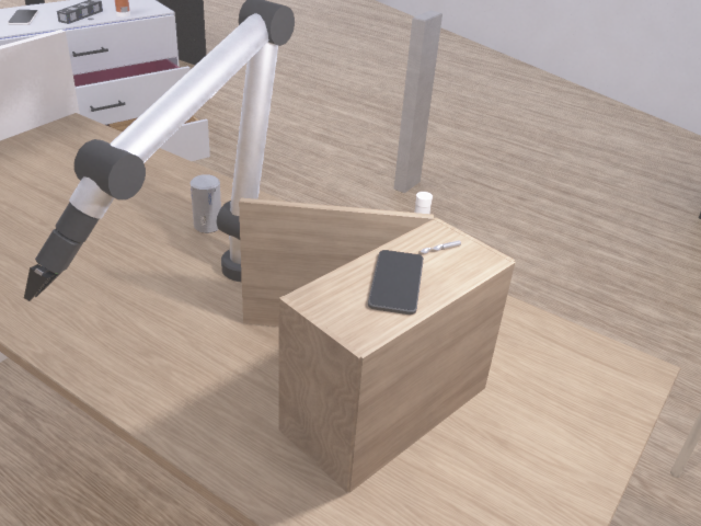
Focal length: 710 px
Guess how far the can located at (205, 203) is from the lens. 1588 millimetres
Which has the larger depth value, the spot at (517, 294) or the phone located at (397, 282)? the spot at (517, 294)
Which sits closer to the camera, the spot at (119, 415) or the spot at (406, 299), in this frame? the spot at (406, 299)
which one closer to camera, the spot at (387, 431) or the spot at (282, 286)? the spot at (387, 431)
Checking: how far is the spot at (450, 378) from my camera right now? 1155 millimetres
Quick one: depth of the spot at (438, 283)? 1066 millimetres
